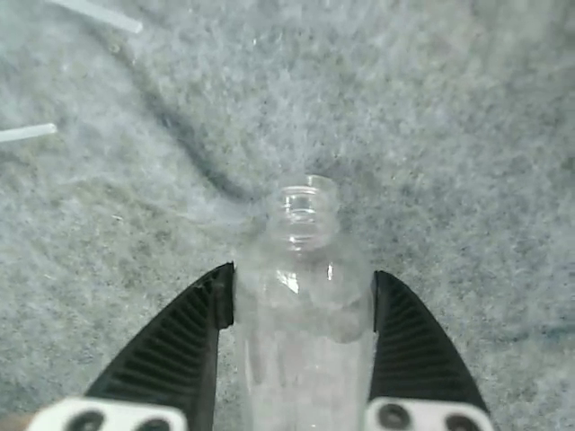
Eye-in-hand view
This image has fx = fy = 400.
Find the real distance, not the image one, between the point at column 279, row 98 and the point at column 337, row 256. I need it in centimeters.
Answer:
about 5 cm
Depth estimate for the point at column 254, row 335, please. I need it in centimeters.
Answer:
about 14 cm
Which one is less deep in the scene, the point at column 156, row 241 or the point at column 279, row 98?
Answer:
the point at column 279, row 98
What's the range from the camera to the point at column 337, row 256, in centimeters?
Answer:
about 13 cm
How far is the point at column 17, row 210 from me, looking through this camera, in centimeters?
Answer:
about 14 cm
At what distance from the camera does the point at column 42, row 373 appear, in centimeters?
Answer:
about 17 cm
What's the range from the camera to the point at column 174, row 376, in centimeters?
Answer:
about 9 cm
